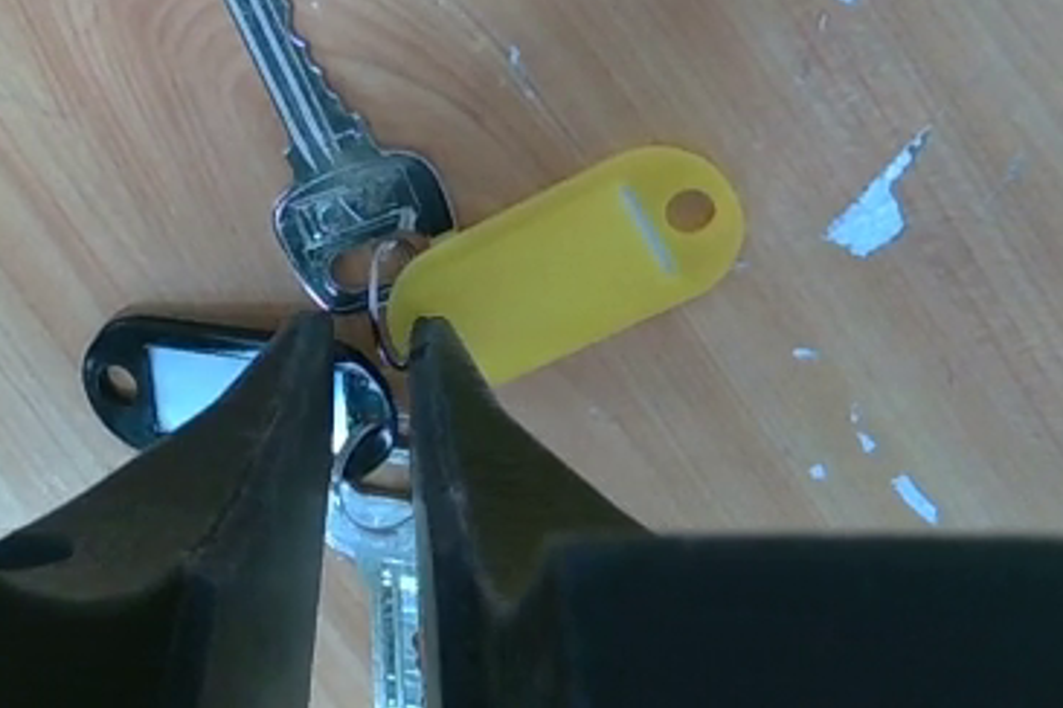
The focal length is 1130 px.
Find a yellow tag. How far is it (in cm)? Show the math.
Position in the image: (631, 239)
Edge pixels: (530, 197), (599, 341)
Span in the image = sqrt((599 - 530)^2 + (341 - 197)^2) = 160 px
Physical span ≈ 2.1 cm
Distance = focal length * physical span / span in the image = 1130 * 2.1 / 160 = 14.8 cm
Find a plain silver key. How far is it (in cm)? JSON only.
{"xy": [352, 195], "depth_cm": 15.0}
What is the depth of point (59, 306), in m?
0.168
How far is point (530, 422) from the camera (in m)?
0.159
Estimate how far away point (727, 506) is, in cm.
15.8
